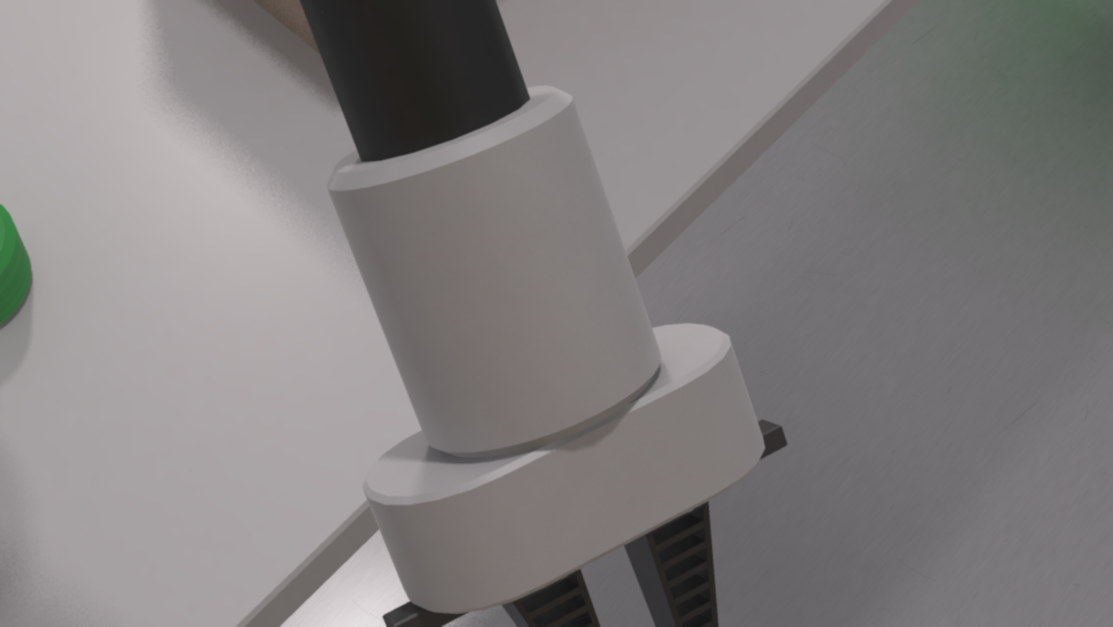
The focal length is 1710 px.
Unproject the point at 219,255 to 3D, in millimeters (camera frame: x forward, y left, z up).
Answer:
(824, 162, 28)

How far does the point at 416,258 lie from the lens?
0.363 m

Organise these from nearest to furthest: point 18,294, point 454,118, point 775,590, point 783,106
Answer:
point 454,118 → point 18,294 → point 783,106 → point 775,590

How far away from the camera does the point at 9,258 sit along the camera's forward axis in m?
0.786

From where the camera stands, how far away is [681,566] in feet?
1.364

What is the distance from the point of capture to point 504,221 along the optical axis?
359 mm

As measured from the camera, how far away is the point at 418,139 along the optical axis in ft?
1.190

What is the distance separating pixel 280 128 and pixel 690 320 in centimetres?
101.1

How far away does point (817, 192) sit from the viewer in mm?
1931

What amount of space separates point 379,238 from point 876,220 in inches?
62.76

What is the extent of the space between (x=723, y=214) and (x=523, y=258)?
1.569 metres

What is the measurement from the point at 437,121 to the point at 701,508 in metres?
0.117

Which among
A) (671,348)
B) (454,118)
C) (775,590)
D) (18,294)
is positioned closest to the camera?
(454,118)

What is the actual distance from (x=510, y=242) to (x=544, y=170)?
0.017 meters

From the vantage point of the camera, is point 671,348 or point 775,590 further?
point 775,590

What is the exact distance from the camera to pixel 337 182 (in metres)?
0.372

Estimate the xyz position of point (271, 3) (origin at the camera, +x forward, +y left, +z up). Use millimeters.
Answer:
(905, 151, 164)

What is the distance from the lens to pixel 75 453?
0.763 meters

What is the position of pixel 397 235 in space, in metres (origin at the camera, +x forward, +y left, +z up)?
(0.363, 0.034, 0.016)

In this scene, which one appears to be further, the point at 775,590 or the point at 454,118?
the point at 775,590

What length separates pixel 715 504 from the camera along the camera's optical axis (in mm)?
1707

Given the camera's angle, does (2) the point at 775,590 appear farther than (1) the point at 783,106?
Yes

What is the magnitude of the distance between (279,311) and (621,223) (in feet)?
0.557
